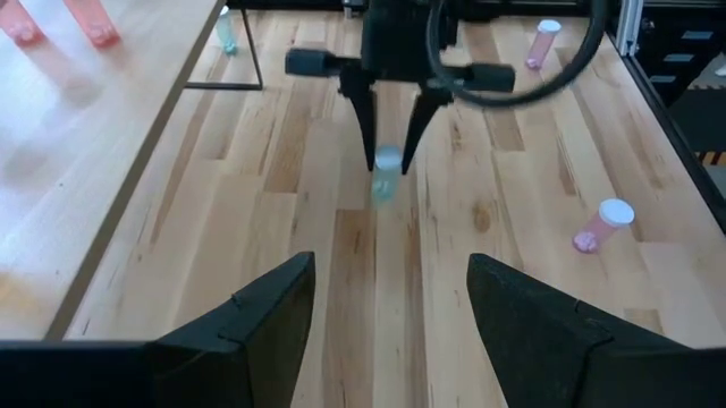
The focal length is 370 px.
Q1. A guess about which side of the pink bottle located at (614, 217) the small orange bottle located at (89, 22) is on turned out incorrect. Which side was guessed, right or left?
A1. right

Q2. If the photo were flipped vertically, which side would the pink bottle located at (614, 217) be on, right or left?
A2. right

